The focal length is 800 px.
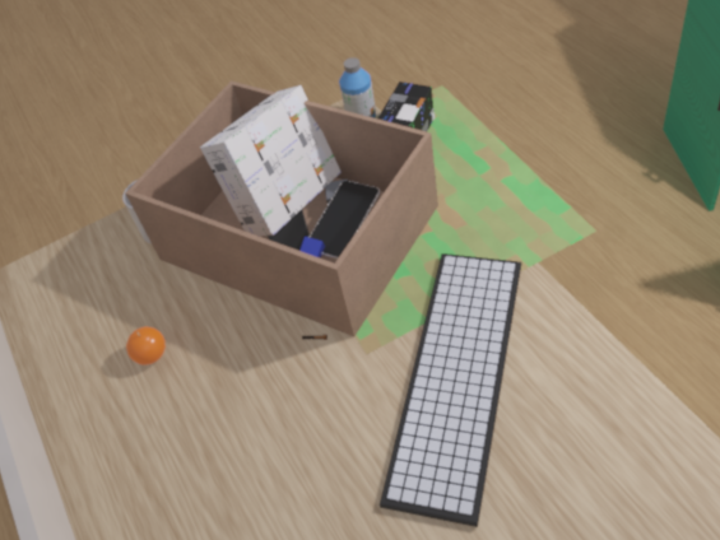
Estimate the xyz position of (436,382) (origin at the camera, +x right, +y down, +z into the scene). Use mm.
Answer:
(110, 163, 1153)

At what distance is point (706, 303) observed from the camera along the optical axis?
208.2 centimetres

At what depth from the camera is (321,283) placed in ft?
3.822

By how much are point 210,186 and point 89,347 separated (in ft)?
1.177

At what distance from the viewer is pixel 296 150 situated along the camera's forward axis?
1.332 m

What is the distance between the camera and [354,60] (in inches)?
58.00

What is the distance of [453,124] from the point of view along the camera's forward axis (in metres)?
1.517

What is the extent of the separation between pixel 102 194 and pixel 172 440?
5.557ft

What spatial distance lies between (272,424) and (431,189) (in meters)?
0.470

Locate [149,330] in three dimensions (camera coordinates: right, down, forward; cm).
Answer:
(-32.9, 9.4, 124.4)

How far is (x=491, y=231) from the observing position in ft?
4.390

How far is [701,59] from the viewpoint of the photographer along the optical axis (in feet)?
6.962

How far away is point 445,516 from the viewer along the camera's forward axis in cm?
103.4

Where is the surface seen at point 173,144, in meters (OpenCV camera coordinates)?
(-0.313, -0.211, 1.331)

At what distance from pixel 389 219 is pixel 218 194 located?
16.15 inches

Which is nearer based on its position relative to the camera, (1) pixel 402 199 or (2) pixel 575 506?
(2) pixel 575 506

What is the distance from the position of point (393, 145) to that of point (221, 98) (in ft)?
1.070

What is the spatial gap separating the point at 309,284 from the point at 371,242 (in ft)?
0.369

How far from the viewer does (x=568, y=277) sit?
2.196m
